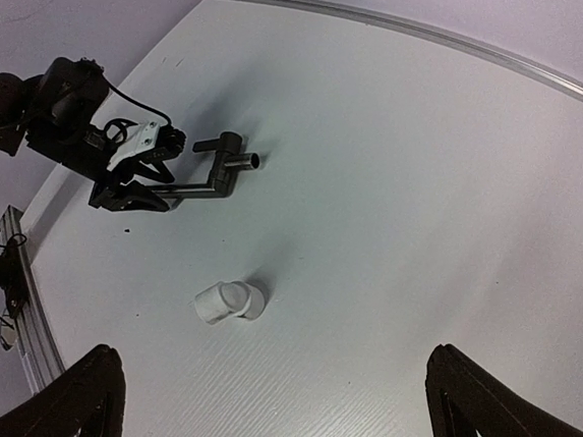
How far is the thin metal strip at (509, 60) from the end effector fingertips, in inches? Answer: approx 17.7 inches
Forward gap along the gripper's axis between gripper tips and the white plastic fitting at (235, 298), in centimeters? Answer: 17.9 centimeters more.
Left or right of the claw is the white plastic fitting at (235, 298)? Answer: Going by the photo, left.
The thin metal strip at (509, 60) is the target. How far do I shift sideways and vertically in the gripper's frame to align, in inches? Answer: To line the gripper up with the thin metal strip at (509, 60) in its own frame, it should move 11.3 inches right and 3.1 inches up.
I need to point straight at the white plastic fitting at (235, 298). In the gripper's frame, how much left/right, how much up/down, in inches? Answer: The gripper should go 1.8 inches left and 5.6 inches down.
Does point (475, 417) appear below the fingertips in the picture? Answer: Yes.
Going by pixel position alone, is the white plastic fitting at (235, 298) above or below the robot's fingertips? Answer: The white plastic fitting at (235, 298) appears above the robot's fingertips in the image.
